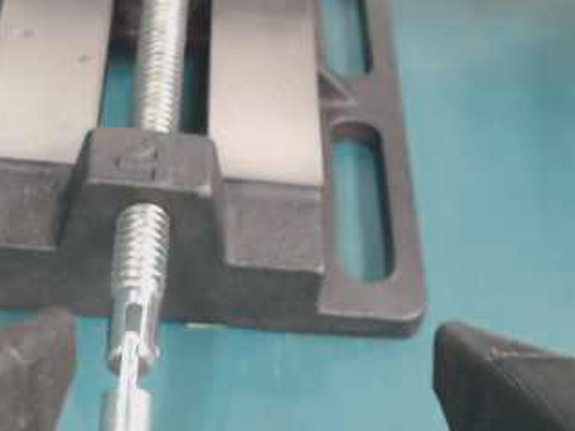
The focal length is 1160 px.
Q: Ranking point (77, 270) and point (443, 388) by distance from the camera, which comes out farther?
A: point (77, 270)
Q: Ranking point (384, 53) and point (10, 224) by distance from the camera, which comes out farther?
A: point (384, 53)
Q: Ranking point (110, 246) and point (406, 219) by distance from the camera, which comes out farther?
A: point (406, 219)
Q: In this picture, how far from the camera is point (182, 370), in meters? A rough figure will do.
A: around 0.32m
